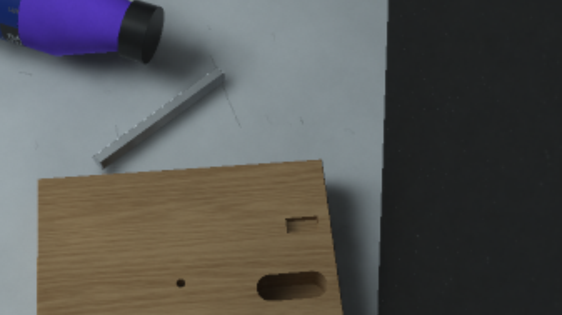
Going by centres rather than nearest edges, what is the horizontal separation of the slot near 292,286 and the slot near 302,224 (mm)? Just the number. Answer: 31
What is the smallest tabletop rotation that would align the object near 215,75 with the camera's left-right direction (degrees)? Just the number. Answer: 43
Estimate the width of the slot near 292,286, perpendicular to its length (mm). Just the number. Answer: 13
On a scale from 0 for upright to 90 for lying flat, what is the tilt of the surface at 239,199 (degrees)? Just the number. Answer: 90
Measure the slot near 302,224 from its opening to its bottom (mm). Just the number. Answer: 4
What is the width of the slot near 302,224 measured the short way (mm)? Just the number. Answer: 7
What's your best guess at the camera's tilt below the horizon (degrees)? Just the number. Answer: 61
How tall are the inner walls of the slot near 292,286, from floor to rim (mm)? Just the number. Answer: 16
